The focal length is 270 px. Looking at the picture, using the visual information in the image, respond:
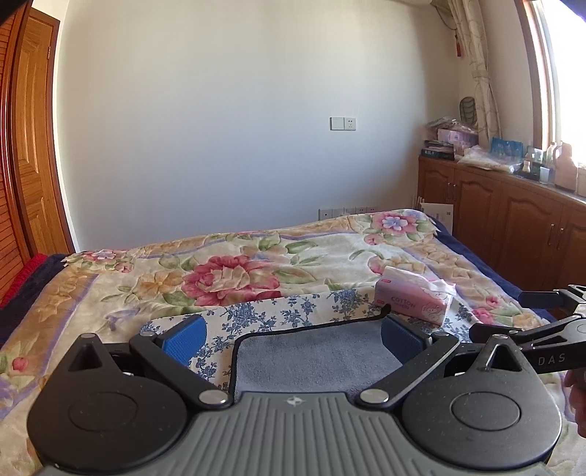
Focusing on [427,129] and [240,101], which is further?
[427,129]

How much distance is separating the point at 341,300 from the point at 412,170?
1.60 m

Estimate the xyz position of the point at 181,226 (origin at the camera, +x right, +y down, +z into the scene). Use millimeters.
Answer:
(-746, -175, 1661)

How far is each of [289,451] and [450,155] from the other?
1875 millimetres

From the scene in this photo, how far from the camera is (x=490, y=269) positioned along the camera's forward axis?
717mm

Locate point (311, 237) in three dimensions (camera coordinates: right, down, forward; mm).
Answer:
(52, -57, 940)

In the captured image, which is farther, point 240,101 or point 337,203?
point 337,203

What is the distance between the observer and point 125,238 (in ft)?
5.26

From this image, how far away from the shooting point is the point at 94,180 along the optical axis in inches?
54.97

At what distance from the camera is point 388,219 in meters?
1.03

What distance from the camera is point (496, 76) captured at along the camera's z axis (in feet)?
3.72

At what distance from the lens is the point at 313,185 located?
1.73 metres

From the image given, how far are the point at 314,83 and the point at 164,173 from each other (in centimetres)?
108.6

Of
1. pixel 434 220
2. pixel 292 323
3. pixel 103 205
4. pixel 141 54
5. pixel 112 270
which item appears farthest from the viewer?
pixel 103 205

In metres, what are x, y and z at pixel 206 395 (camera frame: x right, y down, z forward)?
(-0.023, 0.036, 0.060)

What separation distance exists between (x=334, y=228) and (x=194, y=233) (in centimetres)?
107.0

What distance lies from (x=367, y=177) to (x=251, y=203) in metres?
0.80

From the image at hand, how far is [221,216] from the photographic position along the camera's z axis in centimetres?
168.9

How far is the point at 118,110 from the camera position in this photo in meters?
1.26

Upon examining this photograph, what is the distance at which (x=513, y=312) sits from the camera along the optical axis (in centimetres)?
50.1

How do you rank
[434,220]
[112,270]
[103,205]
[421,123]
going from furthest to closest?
[421,123] > [103,205] > [434,220] > [112,270]

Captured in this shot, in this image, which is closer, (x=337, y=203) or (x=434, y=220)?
(x=434, y=220)

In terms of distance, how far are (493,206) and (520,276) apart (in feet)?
1.30
